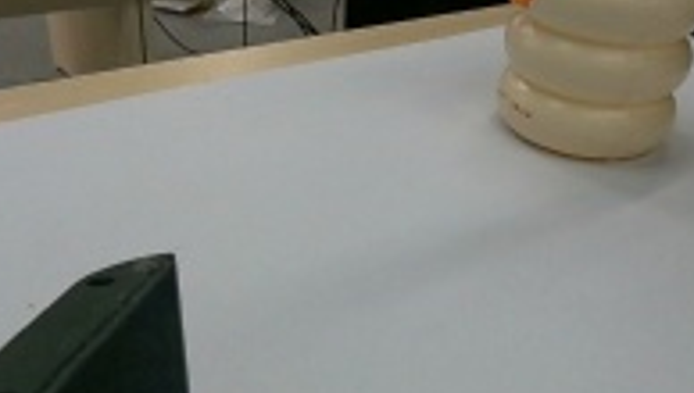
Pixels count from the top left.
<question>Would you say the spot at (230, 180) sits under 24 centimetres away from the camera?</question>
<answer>No.</answer>
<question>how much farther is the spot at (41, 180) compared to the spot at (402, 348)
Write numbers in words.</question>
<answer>Nine centimetres.</answer>
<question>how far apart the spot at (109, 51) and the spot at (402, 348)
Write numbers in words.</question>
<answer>One hundred eighty-nine centimetres.</answer>
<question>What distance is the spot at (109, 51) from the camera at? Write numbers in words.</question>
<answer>Two hundred two centimetres.</answer>
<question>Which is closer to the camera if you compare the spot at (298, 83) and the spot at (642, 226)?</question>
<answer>The spot at (642, 226).</answer>
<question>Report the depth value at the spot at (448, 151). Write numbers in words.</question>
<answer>Forty-two centimetres.</answer>
